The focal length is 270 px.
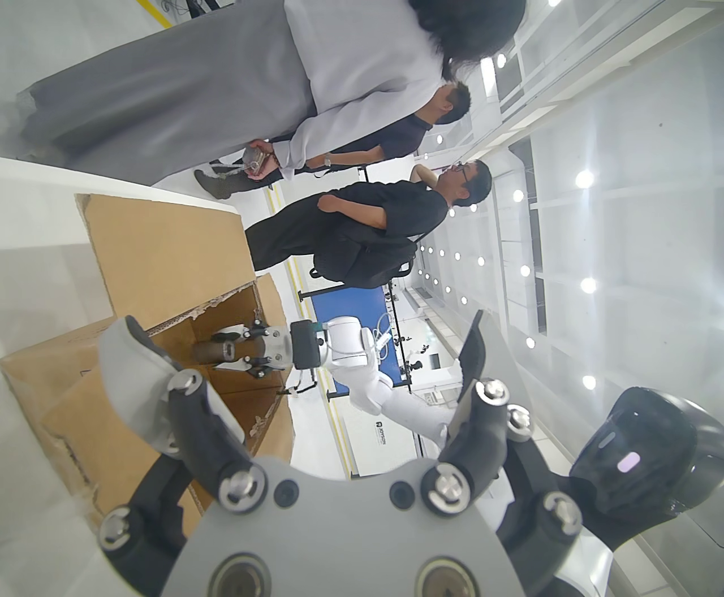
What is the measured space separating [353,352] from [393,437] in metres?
3.68

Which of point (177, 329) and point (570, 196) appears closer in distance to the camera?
point (177, 329)

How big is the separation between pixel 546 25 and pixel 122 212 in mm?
4483

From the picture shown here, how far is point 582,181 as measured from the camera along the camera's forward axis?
9.861 feet

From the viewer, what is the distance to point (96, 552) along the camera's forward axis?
0.26m

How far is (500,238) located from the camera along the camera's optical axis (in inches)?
185.61

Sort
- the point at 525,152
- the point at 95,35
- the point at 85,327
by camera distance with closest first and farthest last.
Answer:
the point at 85,327, the point at 95,35, the point at 525,152

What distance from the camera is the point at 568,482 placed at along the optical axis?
46.4 cm

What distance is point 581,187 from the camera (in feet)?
9.94

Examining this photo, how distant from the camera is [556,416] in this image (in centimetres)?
402.7

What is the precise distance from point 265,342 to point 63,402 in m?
0.24

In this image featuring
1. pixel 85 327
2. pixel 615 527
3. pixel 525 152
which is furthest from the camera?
pixel 525 152

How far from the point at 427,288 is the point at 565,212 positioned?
3864mm

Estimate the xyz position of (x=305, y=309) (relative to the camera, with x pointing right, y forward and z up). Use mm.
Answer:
(-517, 3449, -78)

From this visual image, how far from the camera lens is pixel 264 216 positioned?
282.7 cm

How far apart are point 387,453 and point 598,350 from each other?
10.002 feet

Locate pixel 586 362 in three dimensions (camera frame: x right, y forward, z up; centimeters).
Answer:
(319.3, 344.1, -77.9)

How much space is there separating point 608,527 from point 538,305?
4.76 metres

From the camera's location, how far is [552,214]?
139.79 inches

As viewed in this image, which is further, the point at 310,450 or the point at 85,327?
the point at 310,450

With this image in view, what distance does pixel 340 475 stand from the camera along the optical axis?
3.65 m

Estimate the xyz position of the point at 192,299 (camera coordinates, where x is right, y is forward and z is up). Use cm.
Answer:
(-17.4, 30.4, 0.4)

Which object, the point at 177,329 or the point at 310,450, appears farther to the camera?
the point at 310,450
